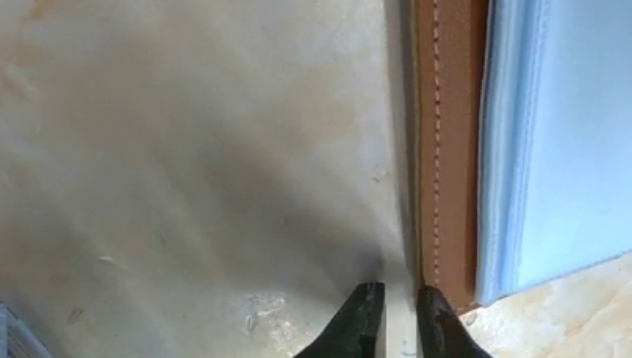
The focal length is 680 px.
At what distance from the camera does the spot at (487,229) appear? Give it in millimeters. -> 139 mm.
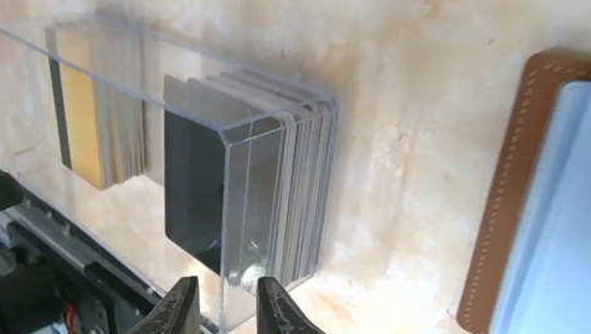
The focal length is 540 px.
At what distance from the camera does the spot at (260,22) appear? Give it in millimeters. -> 237 mm.
